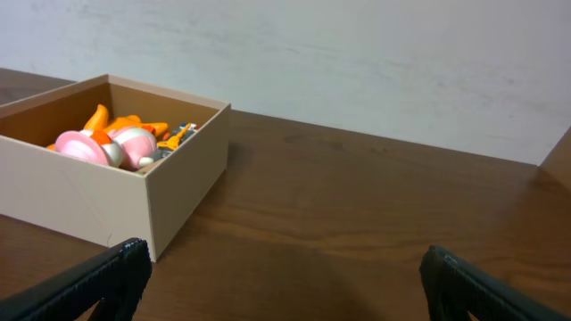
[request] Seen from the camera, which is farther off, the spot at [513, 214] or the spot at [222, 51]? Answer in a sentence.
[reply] The spot at [222, 51] is further.
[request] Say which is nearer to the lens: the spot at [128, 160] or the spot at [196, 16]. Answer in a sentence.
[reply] The spot at [128, 160] is nearer the lens.
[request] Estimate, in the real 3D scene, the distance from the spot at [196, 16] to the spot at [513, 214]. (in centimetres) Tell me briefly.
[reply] Looks like 63.7 cm.
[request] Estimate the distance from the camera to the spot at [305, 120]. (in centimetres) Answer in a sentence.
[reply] The camera is 62.6 cm from the spot at [305, 120].
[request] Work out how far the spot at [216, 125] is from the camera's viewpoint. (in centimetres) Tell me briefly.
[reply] 34.4 cm.
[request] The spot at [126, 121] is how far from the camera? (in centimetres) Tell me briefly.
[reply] Approximately 36.4 cm.
